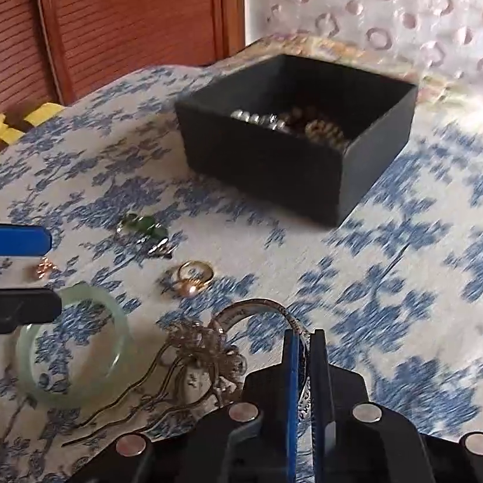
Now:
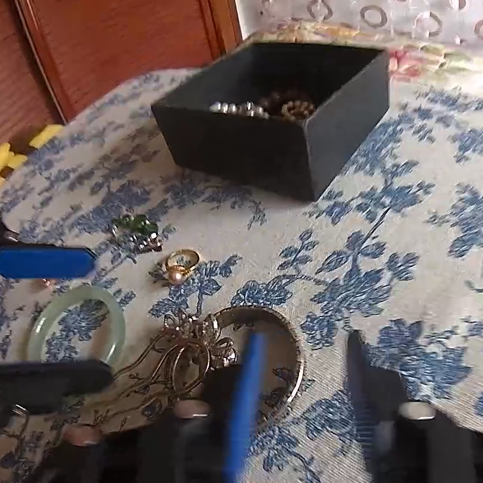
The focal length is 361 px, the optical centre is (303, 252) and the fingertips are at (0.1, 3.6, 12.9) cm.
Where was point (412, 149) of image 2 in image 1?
[429, 186]
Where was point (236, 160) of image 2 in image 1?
[257, 173]
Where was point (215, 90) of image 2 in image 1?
[242, 98]
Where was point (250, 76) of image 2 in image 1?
[276, 89]
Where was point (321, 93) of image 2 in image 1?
[343, 117]
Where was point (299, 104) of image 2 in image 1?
[323, 125]
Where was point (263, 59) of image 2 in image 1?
[290, 73]
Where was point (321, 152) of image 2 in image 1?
[352, 181]
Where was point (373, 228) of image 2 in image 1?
[392, 263]
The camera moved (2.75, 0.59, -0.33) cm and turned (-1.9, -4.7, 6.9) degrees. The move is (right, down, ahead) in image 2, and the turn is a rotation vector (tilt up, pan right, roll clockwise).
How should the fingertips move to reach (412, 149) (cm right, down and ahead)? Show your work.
Match in image 1: (429, 186)
Lens distortion: small
Without the rotation = (429, 186) rotated by (1.9, 4.7, -6.9) degrees = (454, 154)
Parallax in x = 454 - 412 = 42 px
Pixels from centre = 454 - 303 = 151 px
Depth = (focal length · move right - pixels from centre · move ahead) / parallax = (361 · 2.75 - 151 · (-0.33)) / 42 = (992.75 - (-49.83)) / 42 = 1042.58 / 42 = 24.8 cm
Right of the camera ≈ 8.0 cm
Down from the camera ≈ -7.6 cm
Offset = (right, down, depth) - fingertips = (8.0, -7.6, 24.8) - (0.1, 3.6, 12.9) = (7.9, -11.2, 11.9) cm
Between the fingers? no
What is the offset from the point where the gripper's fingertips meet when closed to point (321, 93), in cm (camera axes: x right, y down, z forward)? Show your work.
Match in image 1: (343, 117)
Lens distortion: large, but it has little effect on this depth
Without the rotation = (343, 117) rotated by (1.9, 4.7, -6.9) degrees = (356, 96)
Parallax in x = 356 - 321 = 35 px
Pixels from centre = 356 - 303 = 53 px
Depth = (focal length · move right - pixels from centre · move ahead) / parallax = (361 · 2.75 - 53 · (-0.33)) / 35 = (992.75 - (-17.49)) / 35 = 1010.24 / 35 = 28.9 cm
Right of the camera ≈ 1.6 cm
Down from the camera ≈ -13.7 cm
Offset = (right, down, depth) - fingertips = (1.6, -13.7, 28.9) - (0.1, 3.6, 12.9) = (1.5, -17.3, 16.0) cm
Between the fingers? no
